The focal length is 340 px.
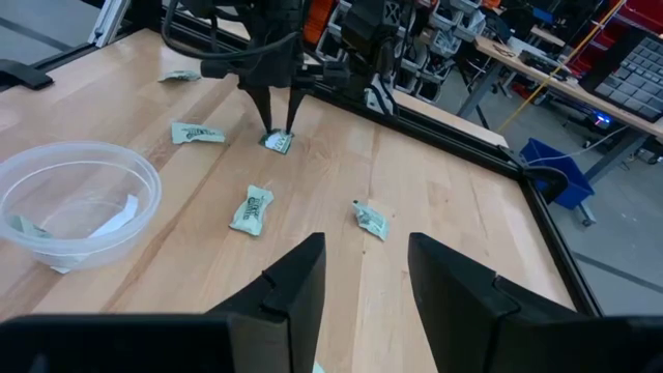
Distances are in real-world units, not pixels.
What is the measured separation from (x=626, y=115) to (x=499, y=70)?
768 mm

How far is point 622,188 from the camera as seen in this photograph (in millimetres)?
3284

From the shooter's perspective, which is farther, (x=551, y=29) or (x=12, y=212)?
(x=551, y=29)

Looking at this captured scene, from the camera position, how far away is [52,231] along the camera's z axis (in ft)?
0.86

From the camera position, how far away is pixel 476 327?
6.5cm

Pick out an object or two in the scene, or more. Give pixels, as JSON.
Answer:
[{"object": "clear cup", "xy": [73, 202]}]

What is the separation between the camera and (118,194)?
0.30 metres

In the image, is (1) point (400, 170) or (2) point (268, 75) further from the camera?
(1) point (400, 170)

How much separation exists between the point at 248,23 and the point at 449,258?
37.0 cm

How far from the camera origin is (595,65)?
6.729 feet

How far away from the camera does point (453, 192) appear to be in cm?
52.9

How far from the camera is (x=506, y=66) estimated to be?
2092 mm

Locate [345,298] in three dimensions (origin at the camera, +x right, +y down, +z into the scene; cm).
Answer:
(1.1, 10.6, 32.2)

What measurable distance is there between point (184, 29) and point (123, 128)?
27.8cm

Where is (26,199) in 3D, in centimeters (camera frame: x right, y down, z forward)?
(-23.7, 0.8, 25.5)

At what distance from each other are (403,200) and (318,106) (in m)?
0.23

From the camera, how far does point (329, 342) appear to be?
28.6 centimetres

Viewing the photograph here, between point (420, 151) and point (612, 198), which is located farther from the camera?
point (612, 198)
